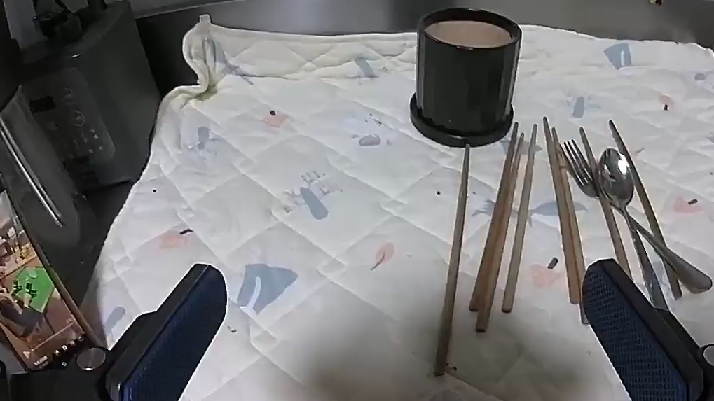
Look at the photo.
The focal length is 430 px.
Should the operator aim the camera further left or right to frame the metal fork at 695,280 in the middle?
Right.
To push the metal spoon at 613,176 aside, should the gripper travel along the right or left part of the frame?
Right.
